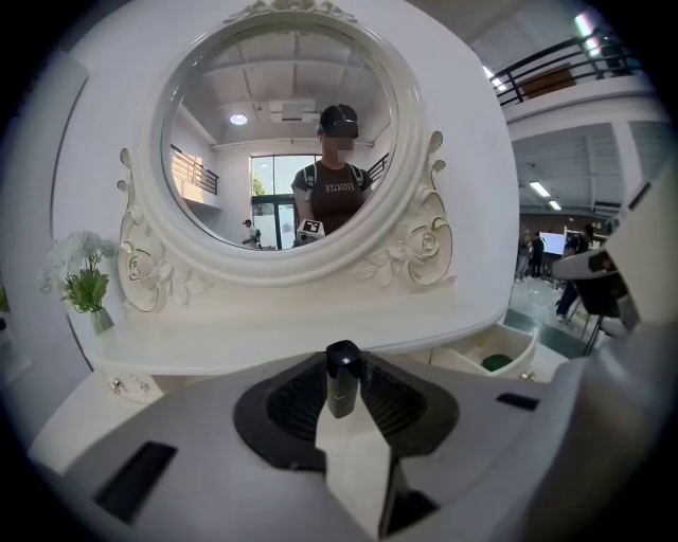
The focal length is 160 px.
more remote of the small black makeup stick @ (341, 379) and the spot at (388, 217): spot at (388, 217)
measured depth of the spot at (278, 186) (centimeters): 368.9
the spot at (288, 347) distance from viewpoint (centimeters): 16.2
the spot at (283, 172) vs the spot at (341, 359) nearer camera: spot at (341, 359)
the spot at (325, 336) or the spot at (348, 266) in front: spot at (325, 336)
